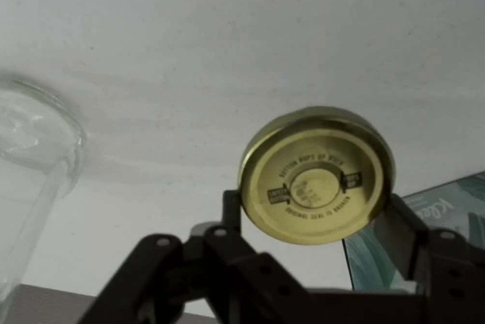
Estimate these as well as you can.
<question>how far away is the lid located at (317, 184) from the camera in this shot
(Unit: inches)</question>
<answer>I'd estimate 6.3 inches.</answer>
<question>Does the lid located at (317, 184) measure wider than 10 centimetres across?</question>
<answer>No</answer>
